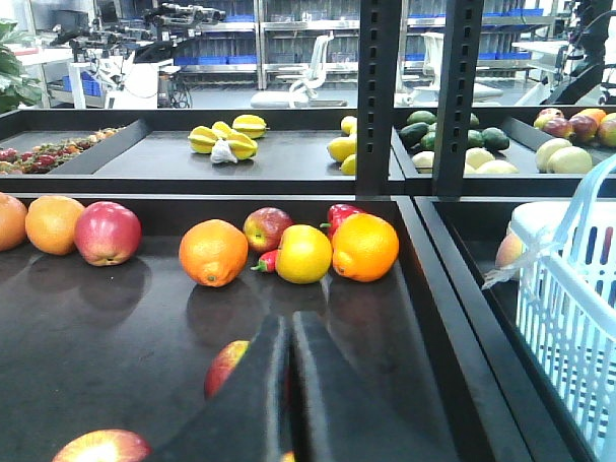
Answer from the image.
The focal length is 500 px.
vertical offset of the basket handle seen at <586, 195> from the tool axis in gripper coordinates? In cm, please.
Go 5.8 cm down.
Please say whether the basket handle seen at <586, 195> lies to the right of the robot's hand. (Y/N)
Y
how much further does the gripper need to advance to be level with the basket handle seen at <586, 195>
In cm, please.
Close to 28.2 cm.
